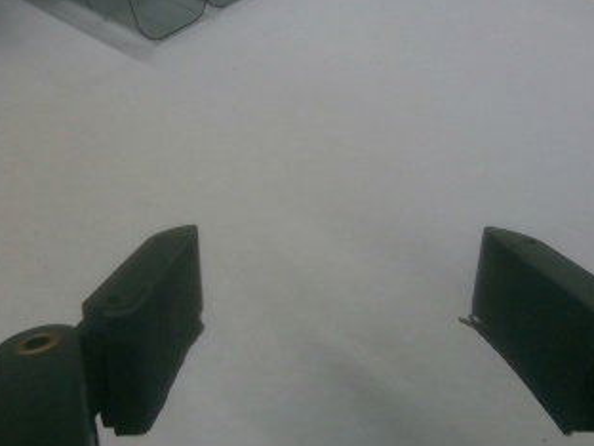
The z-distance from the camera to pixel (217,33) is 11.7 inches.
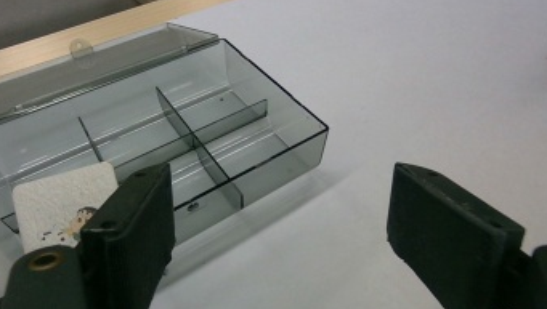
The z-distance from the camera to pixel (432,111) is 11.5 inches.
